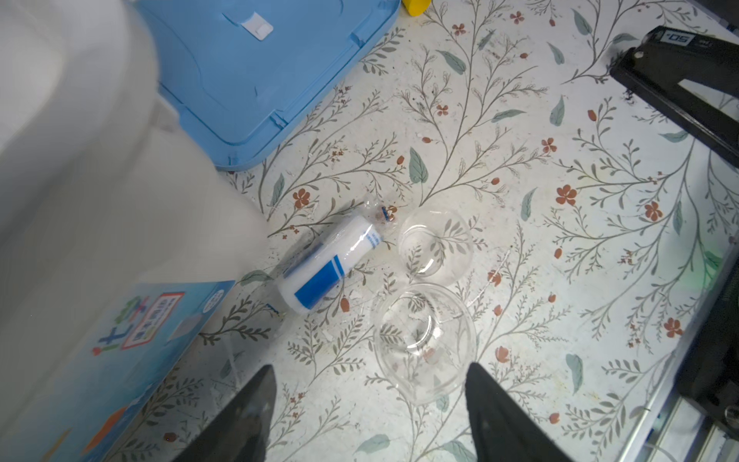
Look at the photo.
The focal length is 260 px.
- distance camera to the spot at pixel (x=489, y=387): 0.079 metres
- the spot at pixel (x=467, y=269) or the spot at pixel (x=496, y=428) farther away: The spot at pixel (x=467, y=269)
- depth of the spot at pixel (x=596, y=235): 0.226 metres
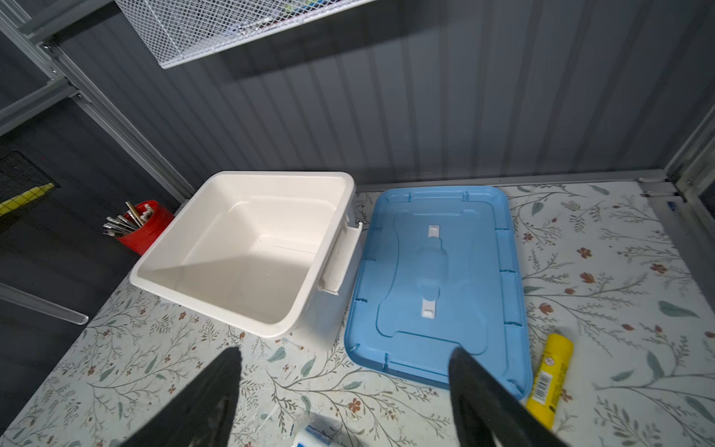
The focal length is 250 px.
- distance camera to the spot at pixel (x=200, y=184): 0.841 metres
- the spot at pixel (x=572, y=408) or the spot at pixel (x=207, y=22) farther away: The spot at pixel (x=207, y=22)
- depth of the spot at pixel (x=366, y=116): 0.502 metres
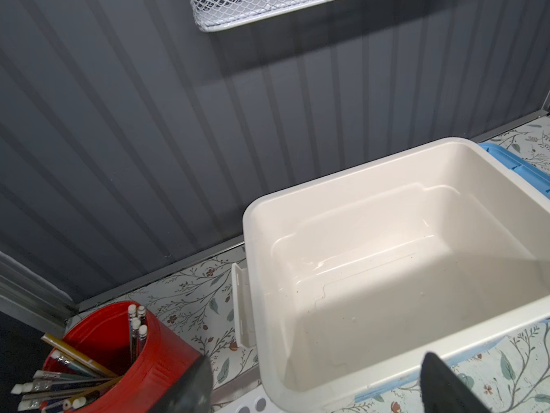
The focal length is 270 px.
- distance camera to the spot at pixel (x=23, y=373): 0.490 metres
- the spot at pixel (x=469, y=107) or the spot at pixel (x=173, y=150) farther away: The spot at pixel (x=469, y=107)
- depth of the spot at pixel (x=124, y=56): 0.379 metres
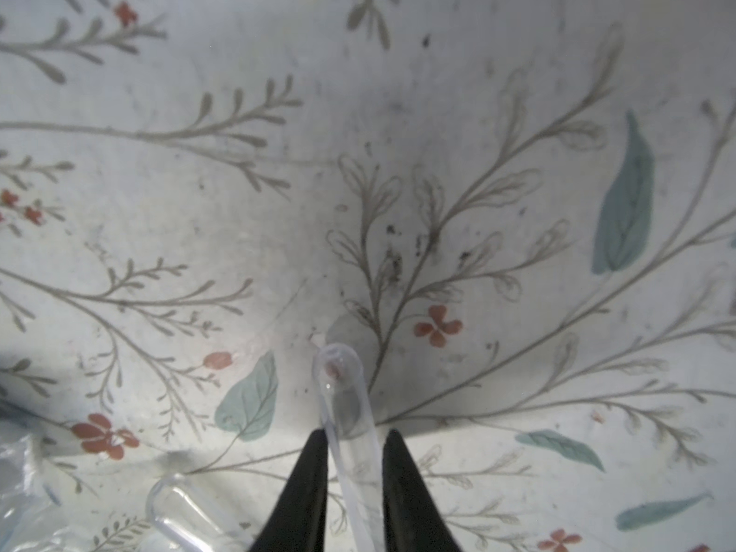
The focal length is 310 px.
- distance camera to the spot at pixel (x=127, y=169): 0.069 metres
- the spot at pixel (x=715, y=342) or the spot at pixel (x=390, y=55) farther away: The spot at pixel (x=715, y=342)
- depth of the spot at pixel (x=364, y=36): 0.062 metres
